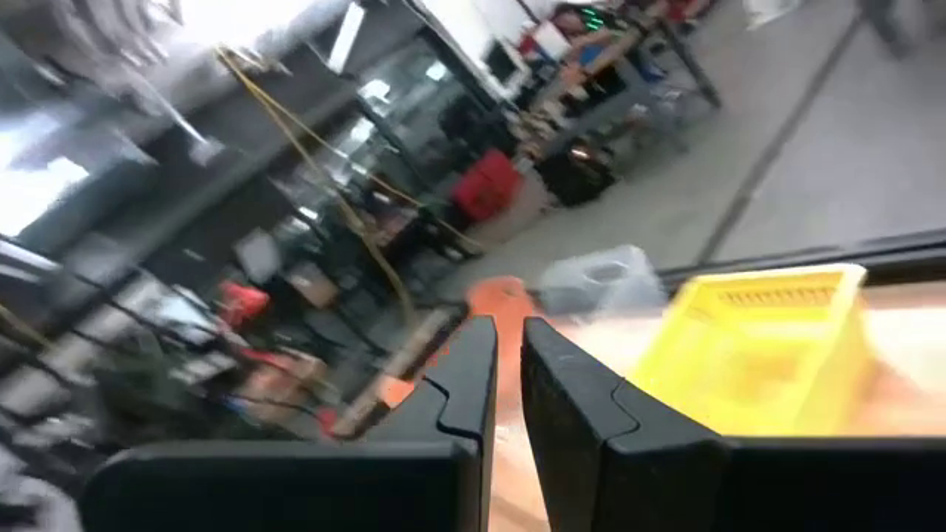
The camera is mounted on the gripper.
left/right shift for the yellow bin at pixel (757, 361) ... right 18cm
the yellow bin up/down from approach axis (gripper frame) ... down 11cm
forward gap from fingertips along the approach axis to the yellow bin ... 17cm
